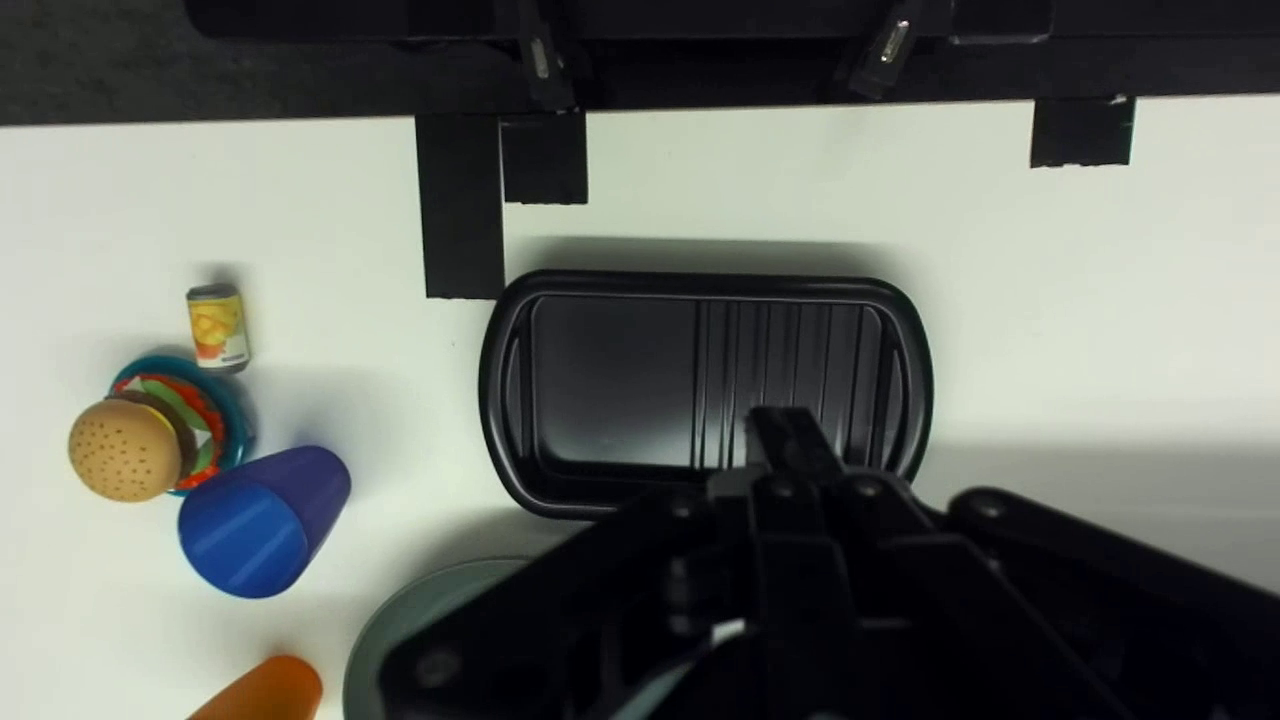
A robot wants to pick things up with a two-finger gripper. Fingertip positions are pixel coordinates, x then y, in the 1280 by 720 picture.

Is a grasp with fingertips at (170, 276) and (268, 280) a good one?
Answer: No

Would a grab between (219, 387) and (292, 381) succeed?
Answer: No

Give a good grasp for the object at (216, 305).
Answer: [[219, 275], [238, 379]]

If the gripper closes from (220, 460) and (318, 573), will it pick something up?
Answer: Yes

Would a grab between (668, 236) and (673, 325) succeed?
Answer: Yes

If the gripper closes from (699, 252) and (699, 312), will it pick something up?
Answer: Yes

